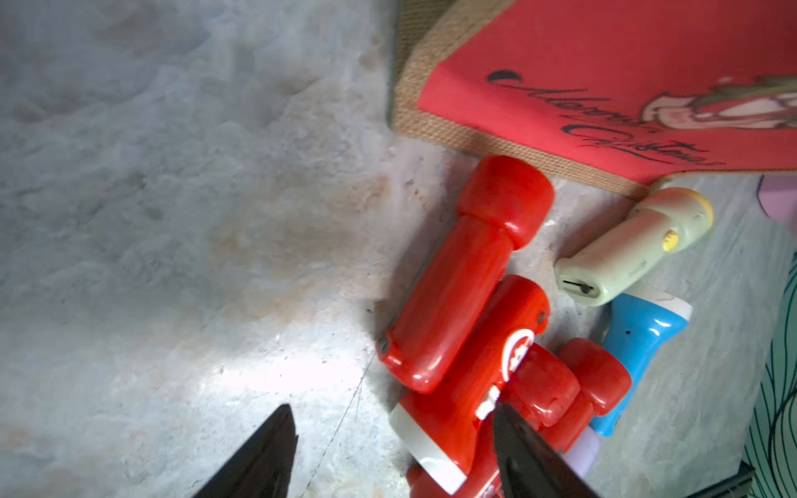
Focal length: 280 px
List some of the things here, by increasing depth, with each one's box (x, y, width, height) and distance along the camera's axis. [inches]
- red Christmas gift bag: [393, 0, 404, 198]; 4.5 in
- red flashlight: [377, 156, 177, 237]; 5.6 in
- purple plastic object: [563, 427, 38, 52]; 8.0 in
- pale green flashlight: [555, 188, 159, 118]; 8.1 in

